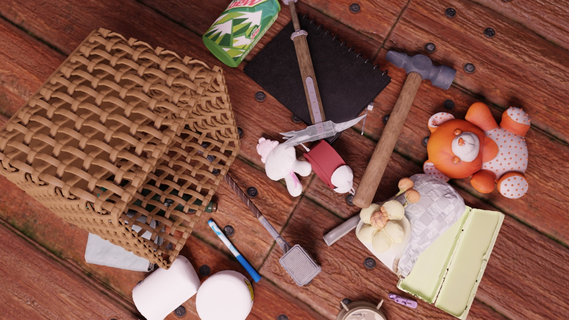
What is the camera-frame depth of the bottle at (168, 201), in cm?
74.1
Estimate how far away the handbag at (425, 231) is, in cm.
67.8
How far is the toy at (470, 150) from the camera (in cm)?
71.2
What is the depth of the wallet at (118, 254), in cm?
73.4
